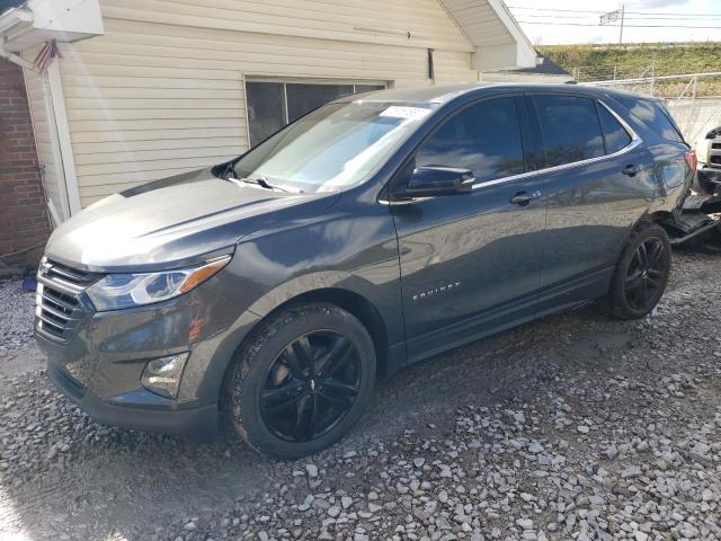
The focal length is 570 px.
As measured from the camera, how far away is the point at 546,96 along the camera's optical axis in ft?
12.9

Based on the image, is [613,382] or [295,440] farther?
[613,382]

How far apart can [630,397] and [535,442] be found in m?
0.88

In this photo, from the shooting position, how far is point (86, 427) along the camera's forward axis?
3297mm

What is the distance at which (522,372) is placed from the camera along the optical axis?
3.89 metres

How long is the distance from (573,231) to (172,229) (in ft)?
8.75

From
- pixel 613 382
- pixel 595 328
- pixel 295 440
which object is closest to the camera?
pixel 295 440

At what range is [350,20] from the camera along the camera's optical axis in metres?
8.16

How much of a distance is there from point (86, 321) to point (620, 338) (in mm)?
3789

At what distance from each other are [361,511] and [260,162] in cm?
227

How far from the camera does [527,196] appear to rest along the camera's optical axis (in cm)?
360

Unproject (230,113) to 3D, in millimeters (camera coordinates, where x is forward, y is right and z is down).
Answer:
(7188, -1651, -1994)

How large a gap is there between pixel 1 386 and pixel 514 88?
3992 mm

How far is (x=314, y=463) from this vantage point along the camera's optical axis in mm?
2947

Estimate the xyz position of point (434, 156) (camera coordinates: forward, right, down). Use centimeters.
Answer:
(328, 43, -66)

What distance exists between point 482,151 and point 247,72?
4677 millimetres

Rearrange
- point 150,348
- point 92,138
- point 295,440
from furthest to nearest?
point 92,138, point 295,440, point 150,348

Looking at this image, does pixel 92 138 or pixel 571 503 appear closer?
pixel 571 503

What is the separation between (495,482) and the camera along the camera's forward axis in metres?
2.79

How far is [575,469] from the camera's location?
2.88m

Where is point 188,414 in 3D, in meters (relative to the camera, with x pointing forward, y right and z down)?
(2.59, -0.79, 0.66)

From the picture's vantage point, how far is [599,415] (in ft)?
11.1

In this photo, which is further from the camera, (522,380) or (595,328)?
(595,328)
